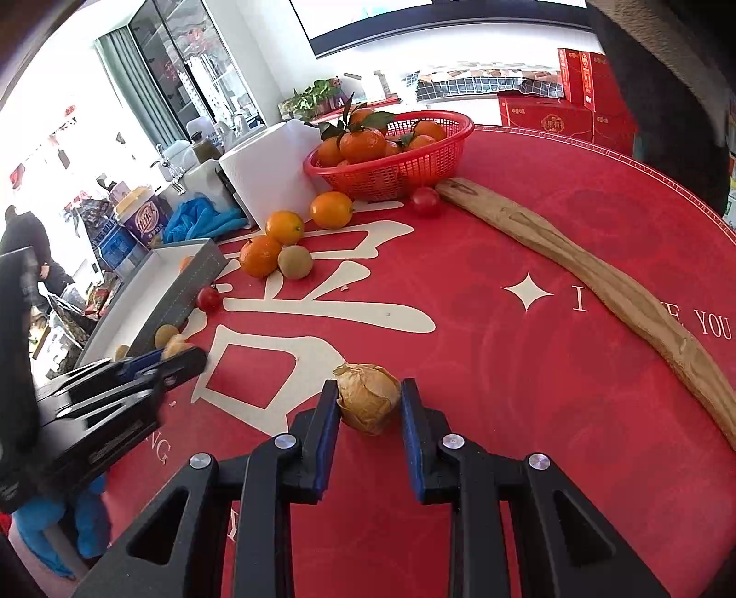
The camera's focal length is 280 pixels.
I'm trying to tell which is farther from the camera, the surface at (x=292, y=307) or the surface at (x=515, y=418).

surface at (x=292, y=307)

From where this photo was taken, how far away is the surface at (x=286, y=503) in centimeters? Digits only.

6.2

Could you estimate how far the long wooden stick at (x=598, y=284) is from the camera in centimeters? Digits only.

12.0

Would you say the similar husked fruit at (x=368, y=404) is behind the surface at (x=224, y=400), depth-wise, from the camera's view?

no

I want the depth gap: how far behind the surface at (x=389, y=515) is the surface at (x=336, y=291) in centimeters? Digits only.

9.4

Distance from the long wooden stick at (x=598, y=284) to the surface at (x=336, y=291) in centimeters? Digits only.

16.6

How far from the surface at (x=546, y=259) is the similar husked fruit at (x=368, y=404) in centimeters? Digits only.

13.8

